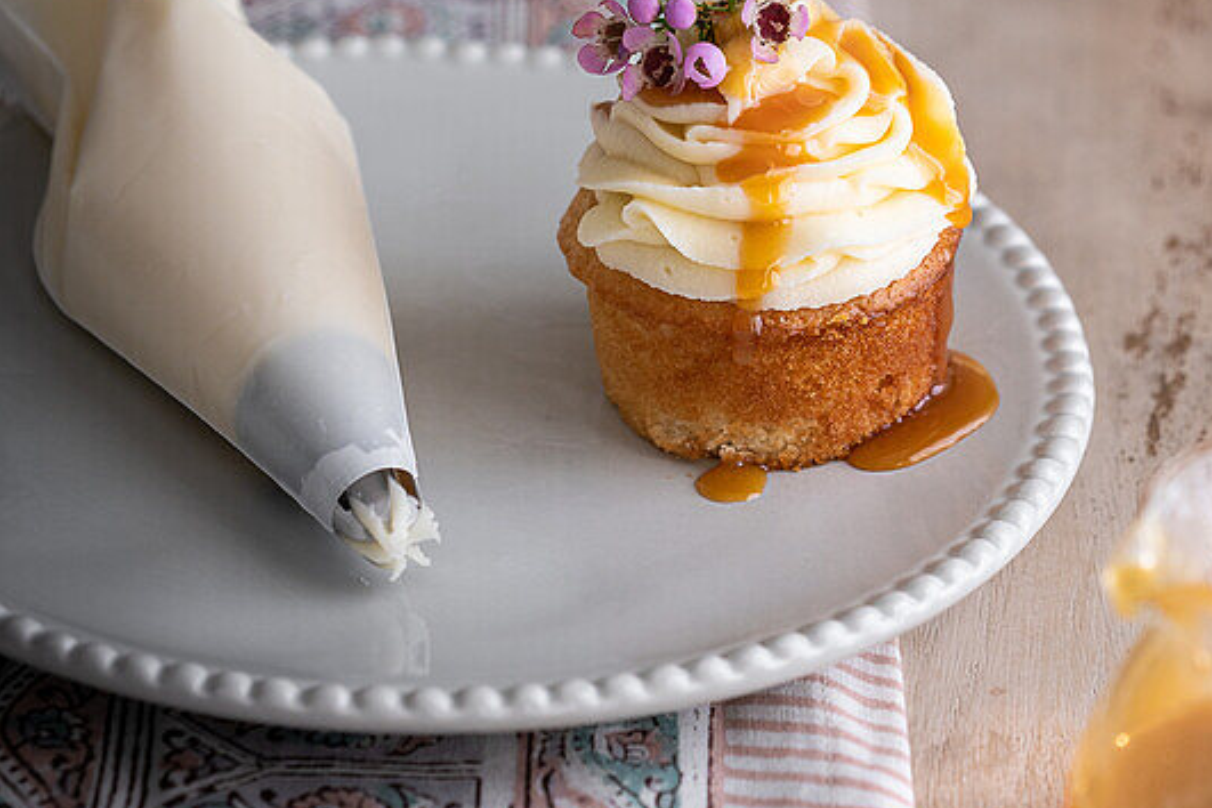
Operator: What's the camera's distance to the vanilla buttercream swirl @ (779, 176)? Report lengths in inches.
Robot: About 25.4 inches.
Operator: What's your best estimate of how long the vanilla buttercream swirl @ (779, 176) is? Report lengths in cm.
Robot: It measures roughly 6.1 centimeters.
